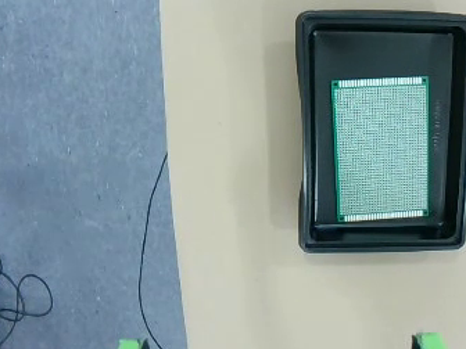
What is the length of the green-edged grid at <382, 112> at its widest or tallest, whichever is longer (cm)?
roughly 12.0 centimeters

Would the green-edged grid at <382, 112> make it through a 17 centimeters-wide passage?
yes

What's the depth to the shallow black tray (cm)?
roughly 38.1 centimeters

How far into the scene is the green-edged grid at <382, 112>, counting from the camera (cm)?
roughly 39.7 centimeters

